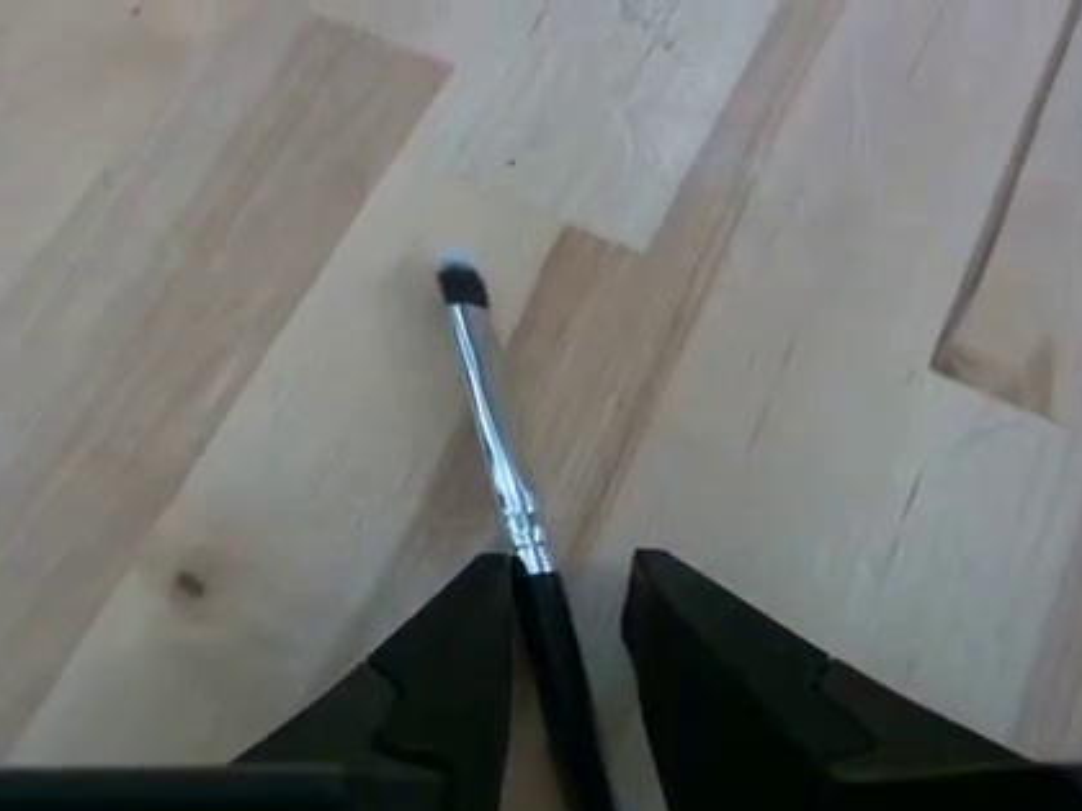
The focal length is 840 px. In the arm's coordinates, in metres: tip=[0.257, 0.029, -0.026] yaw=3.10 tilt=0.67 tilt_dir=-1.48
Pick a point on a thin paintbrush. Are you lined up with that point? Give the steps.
Thin paintbrush: pixel (493, 438)
Going straight down, the gripper lands at: (591, 604)
Gap right in the image ≈ -0.013 m
Gap up in the image ≈ 0.021 m
Image right, in the arm's axes = (cos(yaw), sin(yaw)) = (cos(3.10), sin(3.10)) = (-0.999, 0.042)
Image up, in the arm's axes = (-sin(yaw), cos(yaw)) = (-0.042, -0.999)
Move = gap right × image right + gap up × image up = -0.013 × (-0.999, 0.042) + 0.021 × (-0.042, -0.999) = (0.012, -0.022) m
New position = tip + move = (0.257, 0.029) + (0.012, -0.022) = (0.269, 0.007) m
Distance to move = √(0.012² + (-0.022)²) = 0.025 m
Lined up (within 0.02 m)? 0.025 ≥ 0.02, so no
